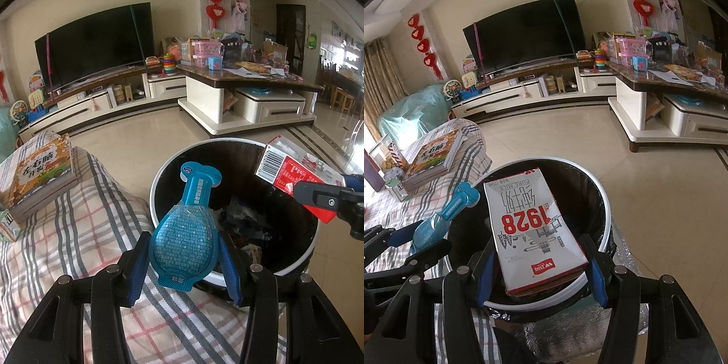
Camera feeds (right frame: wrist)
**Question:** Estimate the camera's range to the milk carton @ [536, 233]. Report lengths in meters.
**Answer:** 0.10 m.

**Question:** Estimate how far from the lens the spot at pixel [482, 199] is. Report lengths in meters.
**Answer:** 0.25 m.

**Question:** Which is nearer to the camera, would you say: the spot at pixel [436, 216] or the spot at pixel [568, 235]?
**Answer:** The spot at pixel [568, 235].

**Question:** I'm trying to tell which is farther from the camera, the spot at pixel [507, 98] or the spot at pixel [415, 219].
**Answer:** The spot at pixel [507, 98].

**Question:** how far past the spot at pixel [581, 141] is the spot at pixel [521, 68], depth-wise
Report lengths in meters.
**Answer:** 0.35 m.

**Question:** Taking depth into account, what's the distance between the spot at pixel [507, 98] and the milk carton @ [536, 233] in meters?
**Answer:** 1.86 m.

